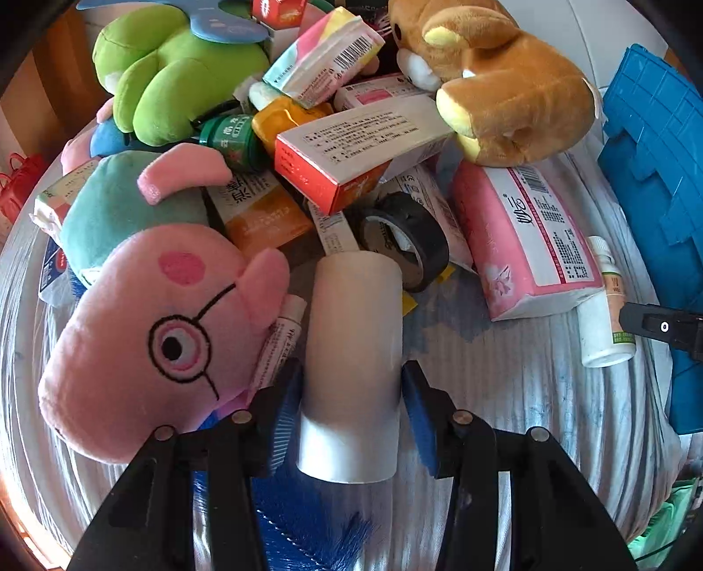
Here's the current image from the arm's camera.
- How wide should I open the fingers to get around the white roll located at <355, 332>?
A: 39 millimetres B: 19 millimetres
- A: 39 millimetres
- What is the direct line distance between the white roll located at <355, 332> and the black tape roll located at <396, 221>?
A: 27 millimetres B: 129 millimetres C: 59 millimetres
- C: 59 millimetres
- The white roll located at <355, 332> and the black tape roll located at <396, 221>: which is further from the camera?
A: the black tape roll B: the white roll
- A: the black tape roll
